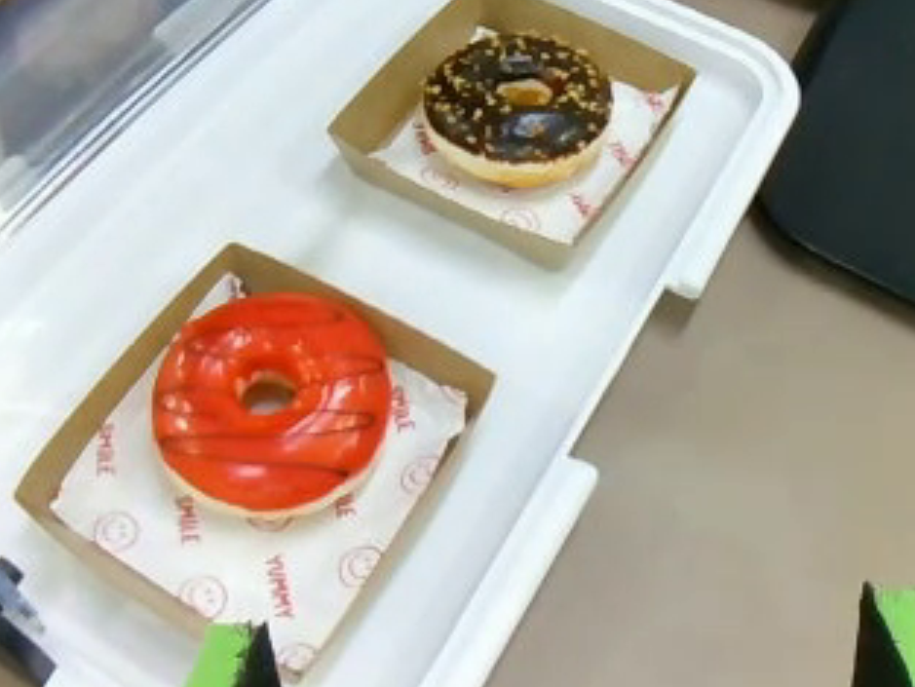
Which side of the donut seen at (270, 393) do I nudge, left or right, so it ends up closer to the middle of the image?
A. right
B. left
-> B.
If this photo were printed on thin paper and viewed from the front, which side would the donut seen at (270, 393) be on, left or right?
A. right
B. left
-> B.
